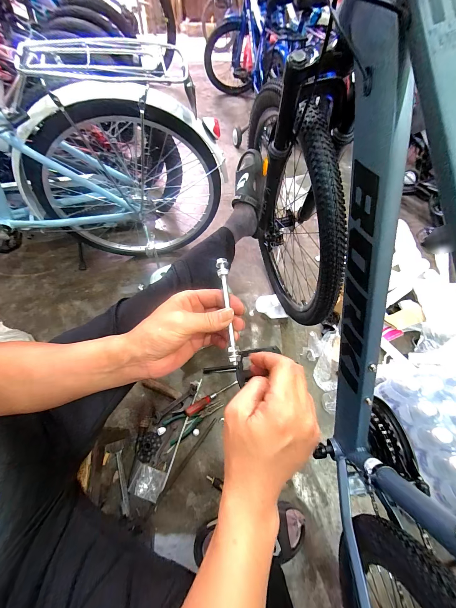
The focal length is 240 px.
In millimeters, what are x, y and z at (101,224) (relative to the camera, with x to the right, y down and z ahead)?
(-427, -266, 836)

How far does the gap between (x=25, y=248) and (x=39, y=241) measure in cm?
6.1

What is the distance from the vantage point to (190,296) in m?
0.29

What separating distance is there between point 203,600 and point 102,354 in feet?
0.74

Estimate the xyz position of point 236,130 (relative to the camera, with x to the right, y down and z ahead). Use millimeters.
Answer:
(52, -1062, 1545)

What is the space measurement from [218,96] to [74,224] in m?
1.93

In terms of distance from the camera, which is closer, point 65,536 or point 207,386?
point 65,536

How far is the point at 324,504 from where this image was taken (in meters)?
0.65

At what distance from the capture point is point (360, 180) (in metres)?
0.30

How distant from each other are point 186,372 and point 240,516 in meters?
0.67

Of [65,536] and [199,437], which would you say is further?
[199,437]

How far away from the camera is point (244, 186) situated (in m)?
0.82

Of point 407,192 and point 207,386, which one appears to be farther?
point 407,192

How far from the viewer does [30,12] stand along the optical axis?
1.35m

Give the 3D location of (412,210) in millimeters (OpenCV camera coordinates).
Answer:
(1078, -538, 1436)

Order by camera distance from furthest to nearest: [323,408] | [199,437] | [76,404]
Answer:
[323,408]
[199,437]
[76,404]

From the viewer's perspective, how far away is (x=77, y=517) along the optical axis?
31.9cm

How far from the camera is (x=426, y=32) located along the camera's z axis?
0.19m

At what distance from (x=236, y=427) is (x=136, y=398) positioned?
661mm

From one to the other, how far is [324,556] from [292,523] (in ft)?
0.44

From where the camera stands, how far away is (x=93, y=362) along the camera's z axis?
274 mm

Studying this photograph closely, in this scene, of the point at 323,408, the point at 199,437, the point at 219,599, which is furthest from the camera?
the point at 323,408

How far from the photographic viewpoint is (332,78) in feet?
1.34
